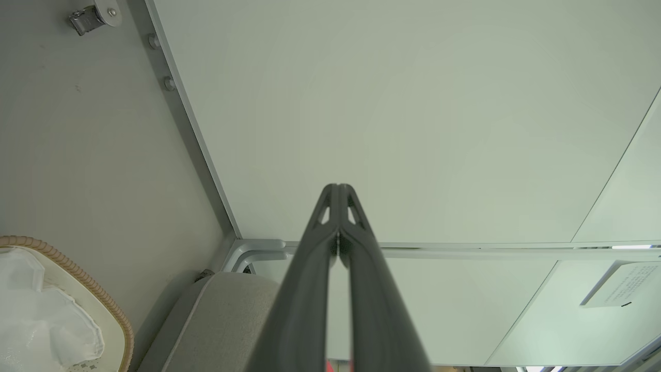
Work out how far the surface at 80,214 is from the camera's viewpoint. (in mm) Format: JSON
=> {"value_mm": 428}
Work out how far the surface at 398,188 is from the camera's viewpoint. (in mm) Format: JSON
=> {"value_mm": 746}
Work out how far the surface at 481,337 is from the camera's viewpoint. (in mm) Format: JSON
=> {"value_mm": 1166}
